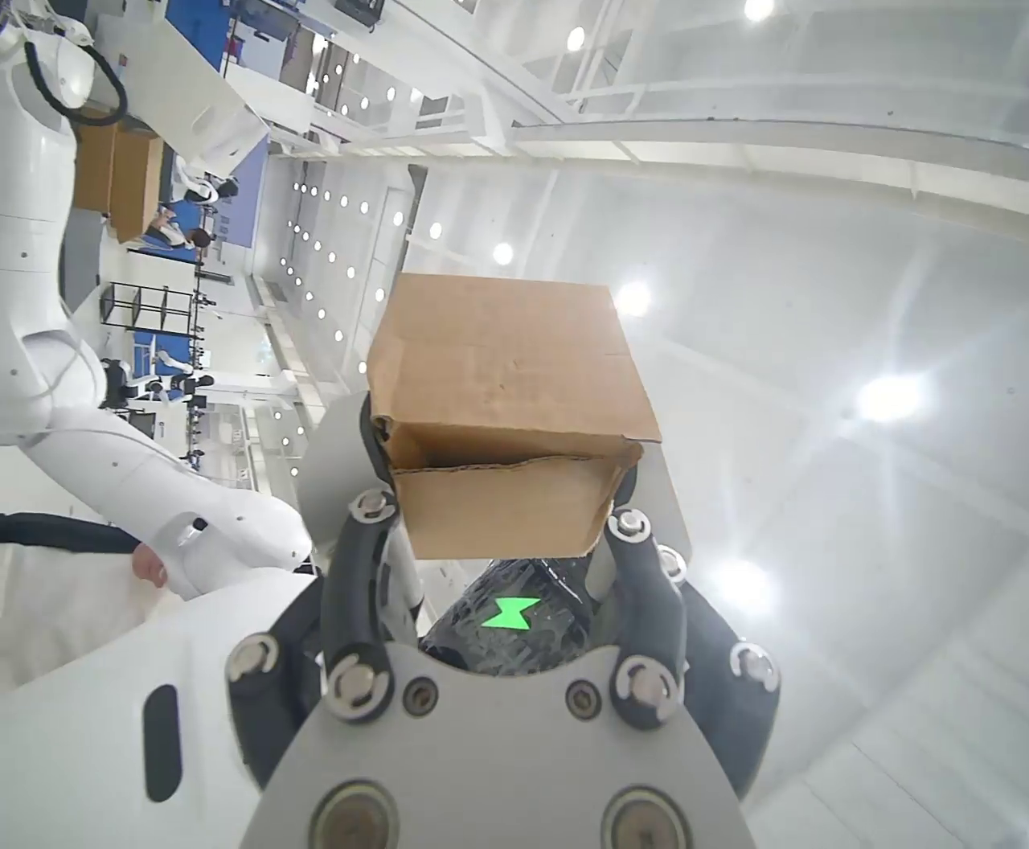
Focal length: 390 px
[INFO] the brown box at (512,411) - width: 7.3 centimeters
